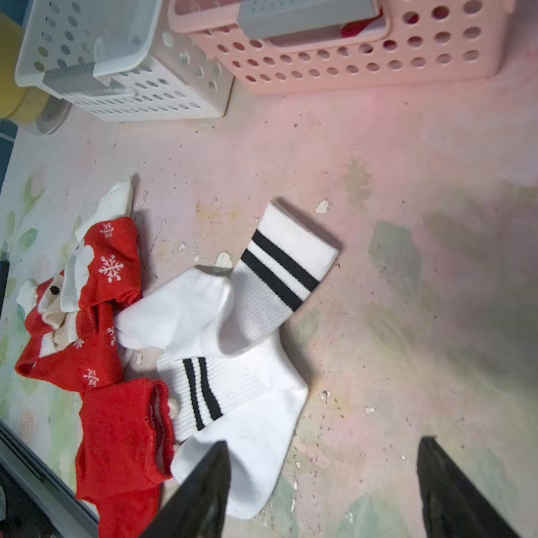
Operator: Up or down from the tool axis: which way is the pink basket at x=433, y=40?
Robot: up
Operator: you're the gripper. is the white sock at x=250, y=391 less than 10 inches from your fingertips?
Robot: Yes.
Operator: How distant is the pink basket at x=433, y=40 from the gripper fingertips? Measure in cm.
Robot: 20.1
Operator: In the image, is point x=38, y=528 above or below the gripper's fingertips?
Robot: Below.
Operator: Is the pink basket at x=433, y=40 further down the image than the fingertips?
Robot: No.
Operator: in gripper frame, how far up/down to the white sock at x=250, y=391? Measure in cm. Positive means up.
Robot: -8.9
